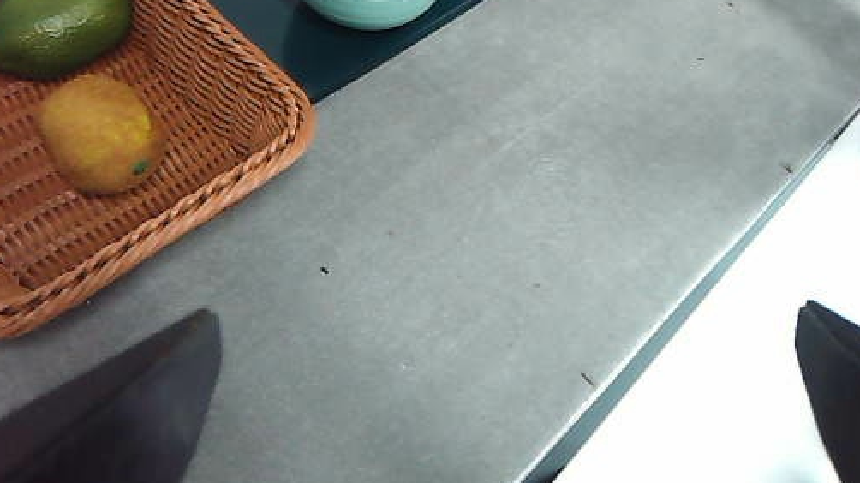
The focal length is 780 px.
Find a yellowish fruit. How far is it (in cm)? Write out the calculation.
Location: (101, 132)
Edge pixels: (62, 85), (137, 182)
Size in pixels = √((137 - 62)² + (182 - 85)²) = 123 px
Physical size ≈ 6.6 cm
Depth = focal length · physical size / size in pixels = 780 · 6.6 / 123 = 41.9 cm
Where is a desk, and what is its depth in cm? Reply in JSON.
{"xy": [516, 173], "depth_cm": 50.1}
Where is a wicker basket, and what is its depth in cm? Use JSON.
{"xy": [206, 72], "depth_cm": 45.4}
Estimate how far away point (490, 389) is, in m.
0.416
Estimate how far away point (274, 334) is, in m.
0.413
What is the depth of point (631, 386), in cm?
43.7
